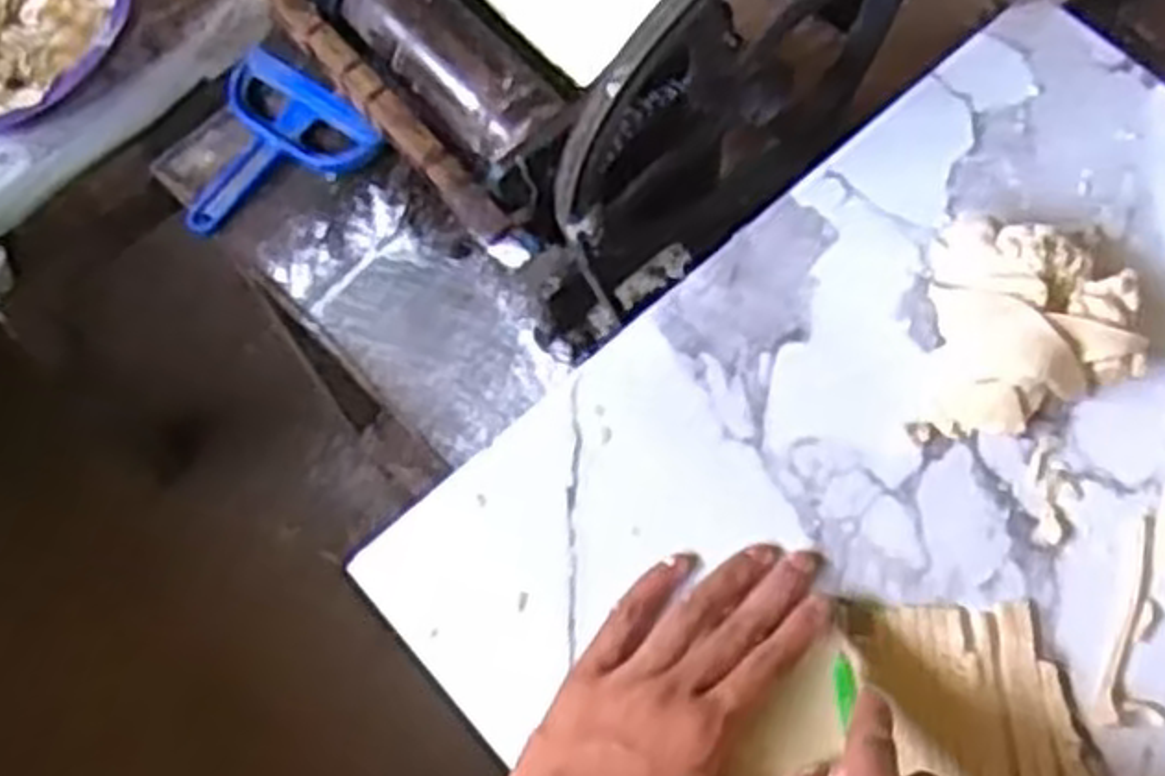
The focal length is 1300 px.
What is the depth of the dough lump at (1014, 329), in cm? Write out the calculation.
Opposite edges: (932, 353), (1148, 351)
Real size: about 10.5 cm
Apparent size = sqrt((1148 - 932)^2 + (353 - 351)^2) = 216 px
Depth = focal length * real size / apparent size = 1300 * 10.5 / 216 = 63.2 cm
